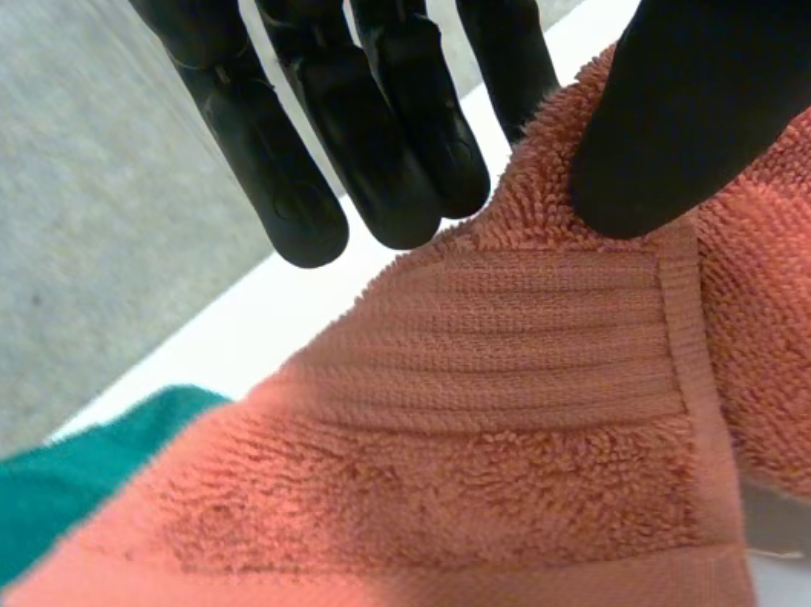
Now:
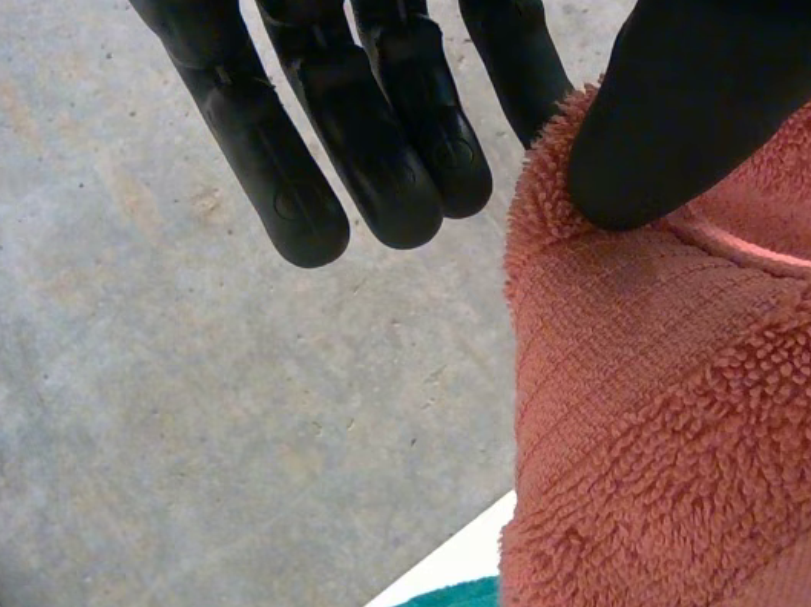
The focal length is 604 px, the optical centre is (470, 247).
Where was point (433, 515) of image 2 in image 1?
[74, 376]
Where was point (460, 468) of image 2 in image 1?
[104, 322]
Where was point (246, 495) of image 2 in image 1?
out of view
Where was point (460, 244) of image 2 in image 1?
[71, 66]
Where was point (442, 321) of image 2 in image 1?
[57, 160]
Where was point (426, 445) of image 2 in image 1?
[55, 302]
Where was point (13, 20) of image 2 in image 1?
out of view
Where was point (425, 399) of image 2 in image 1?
[45, 251]
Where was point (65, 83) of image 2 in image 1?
out of view
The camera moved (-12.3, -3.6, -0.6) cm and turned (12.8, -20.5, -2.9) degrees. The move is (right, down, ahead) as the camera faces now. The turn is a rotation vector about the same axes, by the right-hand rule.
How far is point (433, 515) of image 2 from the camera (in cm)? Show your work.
Match in image 1: (74, 376)
Lens distortion: small
Without the rotation = (74, 376) rotated by (-12.8, 20.5, 2.9) degrees = (310, 482)
Disparity in x = 310 - 433 = -123 px
Pixels from centre = 310 - 470 = -160 px
Depth = (focal length * move right - pixels from centre * move ahead) / disparity = (604 * (-12.3) - (-160) * (-0.6)) / (-123) = (-7429.2 - 96) / (-123) = -7525.2 / (-123) = 61.2 cm
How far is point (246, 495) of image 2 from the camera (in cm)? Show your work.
Match in image 1: out of view, so can't triangulate
Estimated depth: about 56.6 cm
